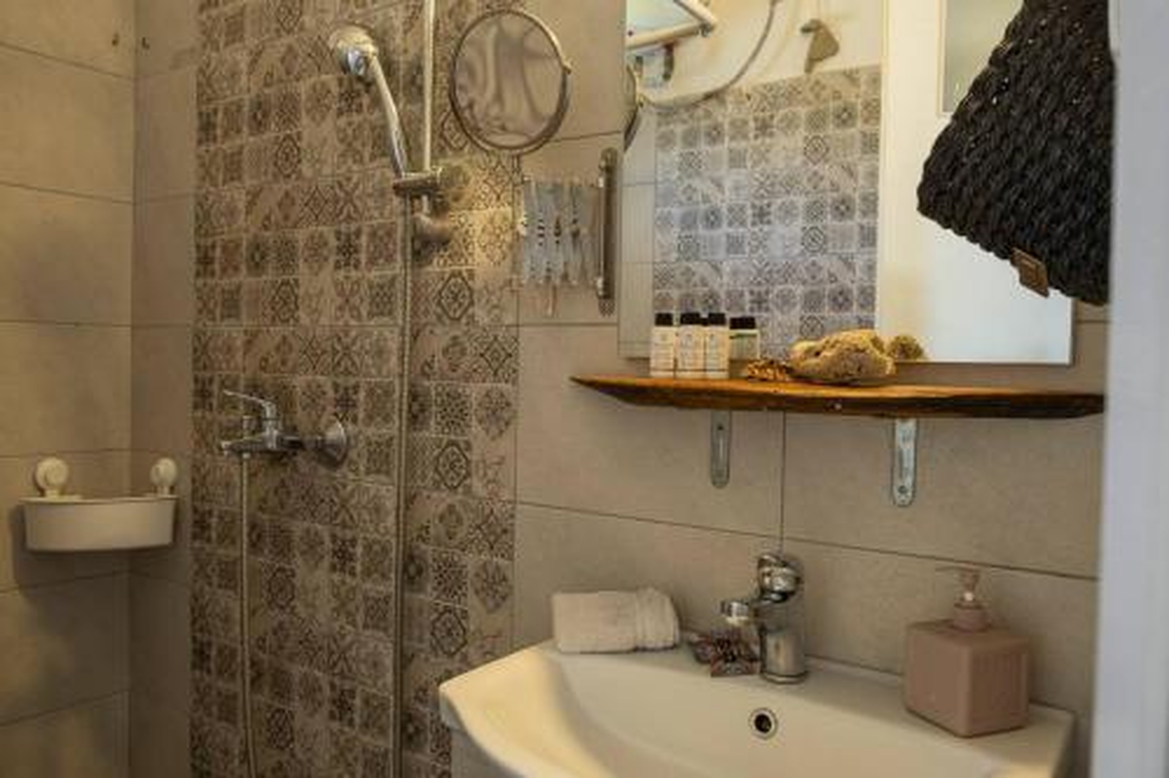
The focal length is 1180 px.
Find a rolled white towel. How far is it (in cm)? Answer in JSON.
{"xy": [613, 622], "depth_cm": 128.5}
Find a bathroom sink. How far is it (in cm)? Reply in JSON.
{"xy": [716, 725], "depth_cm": 118.9}
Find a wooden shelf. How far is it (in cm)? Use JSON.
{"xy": [849, 396], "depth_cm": 110.3}
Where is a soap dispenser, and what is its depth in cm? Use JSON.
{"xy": [966, 669], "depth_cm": 106.0}
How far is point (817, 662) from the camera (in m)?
1.245
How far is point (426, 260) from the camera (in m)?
1.570
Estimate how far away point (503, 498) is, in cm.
149.8
